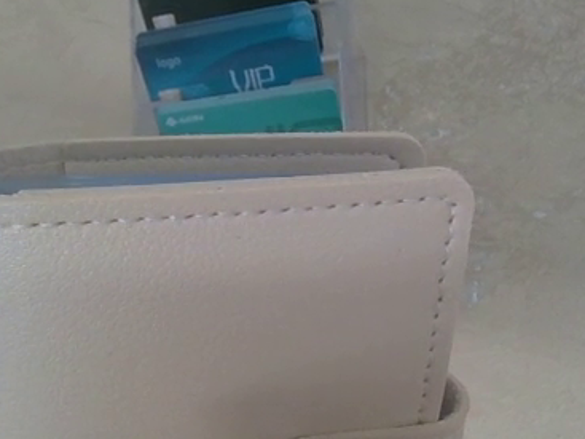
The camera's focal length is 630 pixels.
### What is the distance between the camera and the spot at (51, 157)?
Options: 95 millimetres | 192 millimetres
95 millimetres

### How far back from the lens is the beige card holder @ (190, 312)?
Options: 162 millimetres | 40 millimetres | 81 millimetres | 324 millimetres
81 millimetres

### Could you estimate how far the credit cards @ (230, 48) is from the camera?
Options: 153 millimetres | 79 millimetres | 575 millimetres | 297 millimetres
297 millimetres

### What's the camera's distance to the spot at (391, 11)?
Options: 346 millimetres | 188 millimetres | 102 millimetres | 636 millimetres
346 millimetres

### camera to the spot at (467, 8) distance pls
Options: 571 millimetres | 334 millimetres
334 millimetres

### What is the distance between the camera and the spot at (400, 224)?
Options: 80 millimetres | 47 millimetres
80 millimetres

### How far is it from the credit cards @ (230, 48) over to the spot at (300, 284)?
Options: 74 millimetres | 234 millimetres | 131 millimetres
234 millimetres

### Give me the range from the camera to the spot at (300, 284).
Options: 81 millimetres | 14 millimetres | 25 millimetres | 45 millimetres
81 millimetres

